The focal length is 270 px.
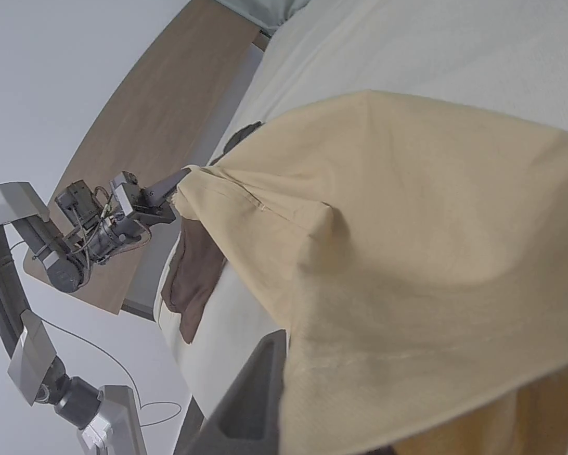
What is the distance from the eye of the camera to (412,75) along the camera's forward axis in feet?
0.908

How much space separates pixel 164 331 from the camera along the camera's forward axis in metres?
0.730

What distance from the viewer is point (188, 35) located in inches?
40.59

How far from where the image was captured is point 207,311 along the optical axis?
20.19 inches

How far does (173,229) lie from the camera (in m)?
0.988

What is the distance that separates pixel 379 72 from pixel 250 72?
1.083m

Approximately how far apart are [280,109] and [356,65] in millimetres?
256

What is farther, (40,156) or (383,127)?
(40,156)

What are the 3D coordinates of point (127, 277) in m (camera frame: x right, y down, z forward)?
(-0.563, 0.192, 0.900)

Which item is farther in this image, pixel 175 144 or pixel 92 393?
pixel 175 144

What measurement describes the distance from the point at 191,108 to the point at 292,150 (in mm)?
1000

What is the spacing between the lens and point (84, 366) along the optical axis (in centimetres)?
84.2

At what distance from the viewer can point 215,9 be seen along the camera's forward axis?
108.8 cm

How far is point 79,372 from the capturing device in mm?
833

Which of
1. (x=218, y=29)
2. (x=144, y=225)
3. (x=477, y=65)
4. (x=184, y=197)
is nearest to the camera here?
(x=477, y=65)

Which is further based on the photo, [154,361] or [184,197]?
[154,361]

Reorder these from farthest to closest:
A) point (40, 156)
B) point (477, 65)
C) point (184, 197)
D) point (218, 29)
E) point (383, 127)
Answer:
point (218, 29)
point (40, 156)
point (184, 197)
point (477, 65)
point (383, 127)

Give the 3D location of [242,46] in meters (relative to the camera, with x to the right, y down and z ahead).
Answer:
(-0.215, -0.900, 1.161)

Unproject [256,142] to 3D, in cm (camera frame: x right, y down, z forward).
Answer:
(-2.7, -8.4, 25.8)

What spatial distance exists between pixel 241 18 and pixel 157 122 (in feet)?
2.449

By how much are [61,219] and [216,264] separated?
686 millimetres

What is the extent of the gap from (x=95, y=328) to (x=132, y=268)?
27.8 cm

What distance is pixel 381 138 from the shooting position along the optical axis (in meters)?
0.179
